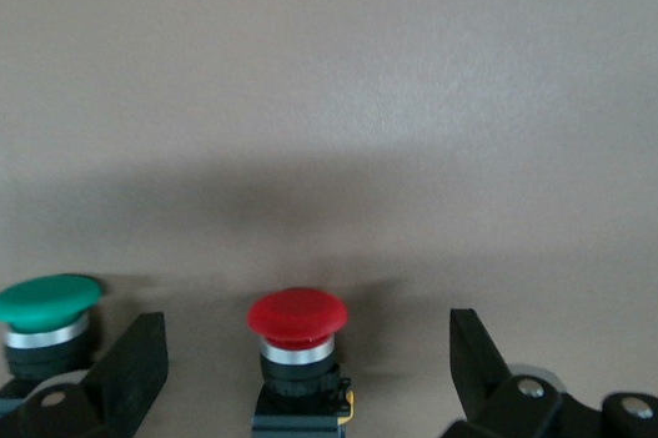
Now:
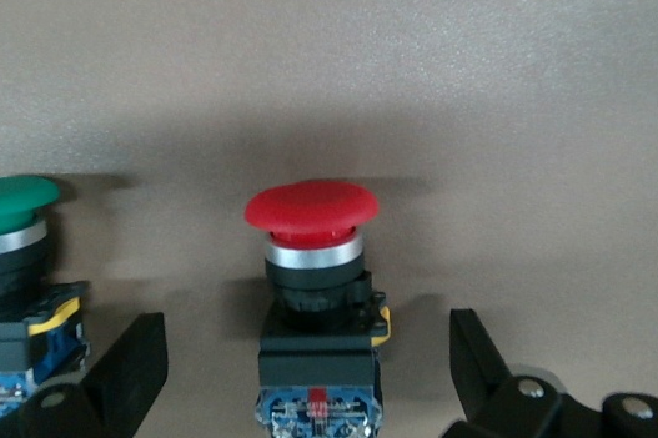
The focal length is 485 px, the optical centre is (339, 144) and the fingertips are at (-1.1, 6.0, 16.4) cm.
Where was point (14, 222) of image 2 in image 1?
[68, 318]
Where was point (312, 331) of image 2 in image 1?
[294, 411]
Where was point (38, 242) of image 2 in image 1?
[83, 333]
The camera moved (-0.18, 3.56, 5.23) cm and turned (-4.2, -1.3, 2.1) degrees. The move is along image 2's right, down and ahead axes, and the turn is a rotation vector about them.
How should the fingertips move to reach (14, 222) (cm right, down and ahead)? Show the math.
In image 1: (68, 318)
Lens distortion: small
Corrected for the turn = (68, 318) rotated by (4.2, 1.3, -2.1) degrees = (94, 286)
Shift in x = 94 - 14 = 80 px
Pixels from centre = 94 - 339 = -245 px
Depth = (focal length * move right - pixels from centre * move ahead) / shift = (485 * (-0.18) - (-245) * 5.23) / 80 = (-87.3 - (-1281.35)) / 80 = 1194.05 / 80 = 14.9 cm
Right of the camera = (x - centre x) * depth / focal length = (14 - 339) * 14.9 / 485 = -10.0 cm
Down from the camera = (y - centre y) * depth / focal length = (222 - 144) * 14.9 / 485 = 2.4 cm
From the fingertips = (right, down, depth) - fingertips = (-10.0, 2.4, 14.9) - (-1.1, 6.0, 16.4) = (-8.9, -3.6, -1.5) cm
Between the fingers? no
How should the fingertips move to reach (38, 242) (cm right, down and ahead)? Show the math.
In image 1: (83, 333)
Lens distortion: small
Corrected for the turn = (83, 333) rotated by (4.2, 1.3, -2.1) degrees = (109, 300)
Shift in x = 109 - 38 = 71 px
Pixels from centre = 109 - 339 = -230 px
Depth = (focal length * move right - pixels from centre * move ahead) / shift = (485 * (-0.18) - (-230) * 5.23) / 71 = (-87.3 - (-1202.9)) / 71 = 1115.6 / 71 = 15.7 cm
Right of the camera = (x - centre x) * depth / focal length = (38 - 339) * 15.7 / 485 = -9.7 cm
Down from the camera = (y - centre y) * depth / focal length = (242 - 144) * 15.7 / 485 = 3.2 cm
From the fingertips = (right, down, depth) - fingertips = (-9.7, 3.2, 15.7) - (-1.1, 6.0, 16.4) = (-8.6, -2.8, -0.7) cm
Between the fingers? no
